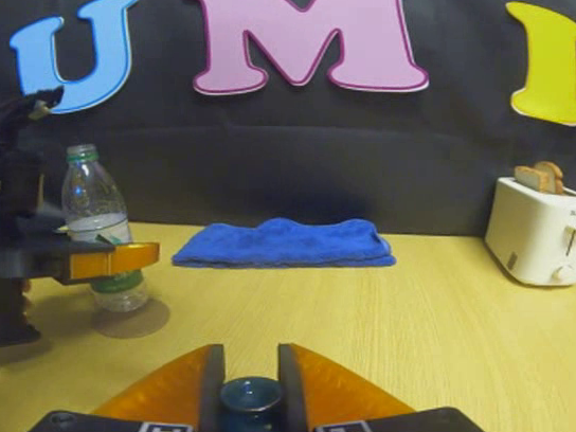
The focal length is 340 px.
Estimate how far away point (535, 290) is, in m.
0.37
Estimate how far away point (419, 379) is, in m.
0.26
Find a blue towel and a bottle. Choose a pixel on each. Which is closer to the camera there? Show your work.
Blue towel: pixel (282, 244), depth ~ 56.4 cm
Bottle: pixel (93, 201), depth ~ 31.1 cm
Comparison: 31.1 < 56.4
Answer: bottle
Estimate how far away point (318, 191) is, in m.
0.60
